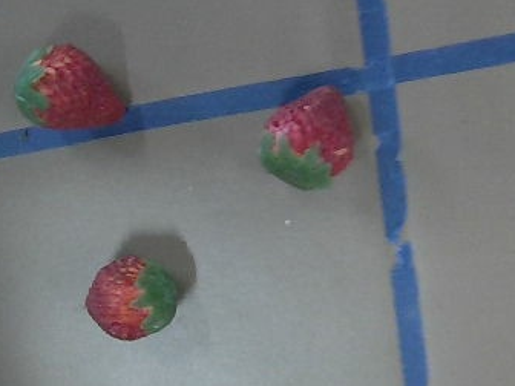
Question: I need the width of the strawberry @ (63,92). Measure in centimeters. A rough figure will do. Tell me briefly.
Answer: The real width of the strawberry @ (63,92) is roughly 3 cm.

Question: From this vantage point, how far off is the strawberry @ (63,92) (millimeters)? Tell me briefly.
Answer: The range from the camera to the strawberry @ (63,92) is 245 mm.

